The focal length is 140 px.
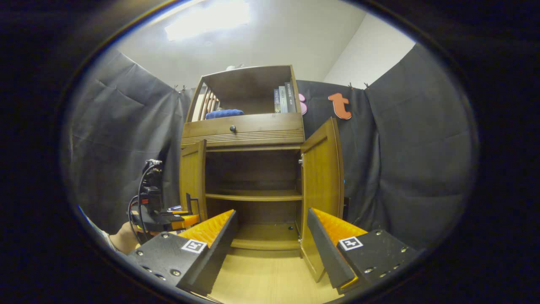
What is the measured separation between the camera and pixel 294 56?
190.4cm

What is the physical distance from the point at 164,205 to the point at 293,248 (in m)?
0.946

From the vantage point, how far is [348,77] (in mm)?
1529

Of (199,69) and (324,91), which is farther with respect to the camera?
(199,69)

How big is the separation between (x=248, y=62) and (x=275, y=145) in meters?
2.479

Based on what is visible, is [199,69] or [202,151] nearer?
[202,151]

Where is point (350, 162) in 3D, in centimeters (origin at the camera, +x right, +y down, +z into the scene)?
(60.9, 6.1, 91.0)

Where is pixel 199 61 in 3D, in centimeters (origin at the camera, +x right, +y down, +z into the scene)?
(-132.3, -198.0, 166.2)

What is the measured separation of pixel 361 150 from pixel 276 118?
0.801 meters

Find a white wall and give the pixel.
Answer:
[367, 55]

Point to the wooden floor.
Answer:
(270, 283)

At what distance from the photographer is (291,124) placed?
544mm

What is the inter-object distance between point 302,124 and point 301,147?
114mm

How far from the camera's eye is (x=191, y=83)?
220.1 centimetres

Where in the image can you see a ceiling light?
(206, 19)

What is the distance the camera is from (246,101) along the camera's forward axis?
40.95 inches

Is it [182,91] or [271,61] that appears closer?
[182,91]

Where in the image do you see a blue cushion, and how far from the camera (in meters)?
(224,114), 0.604 meters

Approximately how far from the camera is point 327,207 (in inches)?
9.70

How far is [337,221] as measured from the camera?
10.5cm

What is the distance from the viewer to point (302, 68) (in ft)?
7.350
